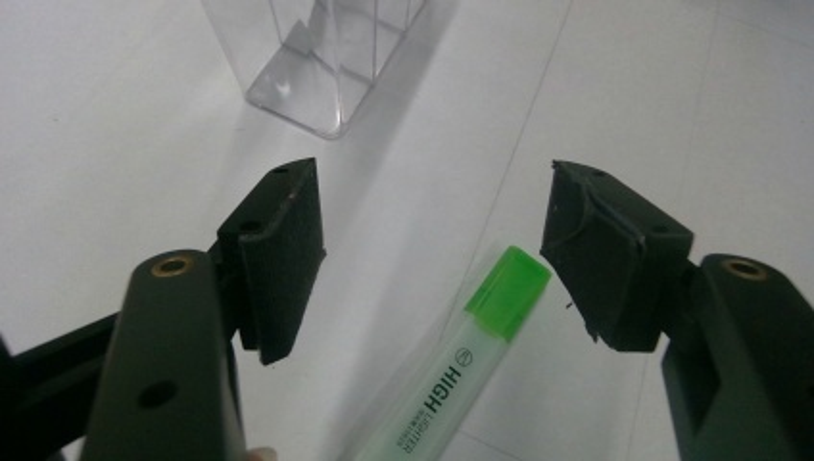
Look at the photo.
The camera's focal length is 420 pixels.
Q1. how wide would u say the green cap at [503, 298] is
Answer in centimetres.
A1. approximately 2.3 cm

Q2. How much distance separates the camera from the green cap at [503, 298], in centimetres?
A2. approximately 18.3 cm

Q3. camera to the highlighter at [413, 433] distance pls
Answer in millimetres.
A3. approximately 162 mm

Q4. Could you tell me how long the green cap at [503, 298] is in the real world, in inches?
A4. approximately 1.6 in

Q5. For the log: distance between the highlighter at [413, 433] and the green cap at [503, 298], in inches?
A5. approximately 2.6 in

